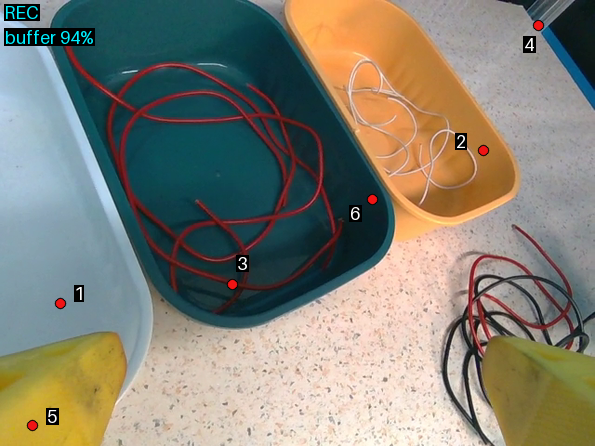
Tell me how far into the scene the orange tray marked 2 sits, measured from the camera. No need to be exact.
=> roughly 343 mm
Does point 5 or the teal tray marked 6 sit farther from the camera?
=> the teal tray marked 6
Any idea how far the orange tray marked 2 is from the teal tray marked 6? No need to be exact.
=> roughly 162 mm
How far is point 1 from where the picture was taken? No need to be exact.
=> roughly 209 mm
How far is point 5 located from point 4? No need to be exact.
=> roughly 901 mm
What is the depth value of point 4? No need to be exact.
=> roughly 684 mm
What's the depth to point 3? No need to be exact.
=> roughly 236 mm
